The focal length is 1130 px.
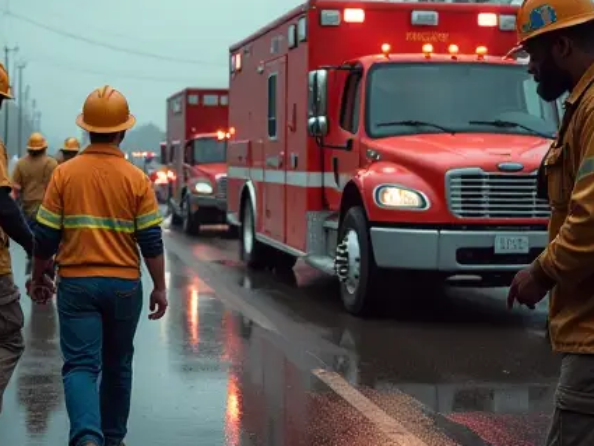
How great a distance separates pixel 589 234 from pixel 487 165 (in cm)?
699

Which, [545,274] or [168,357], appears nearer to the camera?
[545,274]

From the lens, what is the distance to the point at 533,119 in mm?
11564

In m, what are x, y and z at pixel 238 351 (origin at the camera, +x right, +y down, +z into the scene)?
(-0.48, 1.03, 9.12)

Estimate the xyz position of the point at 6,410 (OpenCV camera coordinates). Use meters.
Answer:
(-1.79, 1.16, 6.86)

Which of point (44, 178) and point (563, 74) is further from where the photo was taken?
point (44, 178)

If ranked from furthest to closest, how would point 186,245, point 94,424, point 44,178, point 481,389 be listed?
point 186,245 → point 44,178 → point 481,389 → point 94,424

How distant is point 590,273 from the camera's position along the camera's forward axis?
3482 mm

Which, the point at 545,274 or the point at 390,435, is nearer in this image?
the point at 545,274

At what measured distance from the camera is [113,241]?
17.9ft

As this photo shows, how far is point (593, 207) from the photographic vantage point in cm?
338

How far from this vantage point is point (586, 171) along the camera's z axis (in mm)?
3445

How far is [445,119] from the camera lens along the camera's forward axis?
11.5 m

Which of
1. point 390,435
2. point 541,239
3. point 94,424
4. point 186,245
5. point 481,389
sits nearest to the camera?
point 94,424

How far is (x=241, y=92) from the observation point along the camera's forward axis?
52.5 feet

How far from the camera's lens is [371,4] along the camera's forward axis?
12.4 m

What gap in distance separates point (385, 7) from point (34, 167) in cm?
433

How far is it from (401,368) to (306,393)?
47.1 inches

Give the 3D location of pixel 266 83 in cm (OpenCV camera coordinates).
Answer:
(-39, -177, 1435)

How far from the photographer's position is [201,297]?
12.7 metres

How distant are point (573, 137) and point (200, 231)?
2164cm

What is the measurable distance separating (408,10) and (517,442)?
6.95 m

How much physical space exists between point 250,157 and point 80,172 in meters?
10.2
